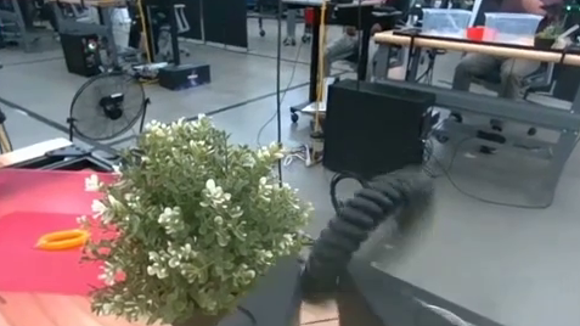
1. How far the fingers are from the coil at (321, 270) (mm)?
11 mm
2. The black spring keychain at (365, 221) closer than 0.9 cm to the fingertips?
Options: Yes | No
No
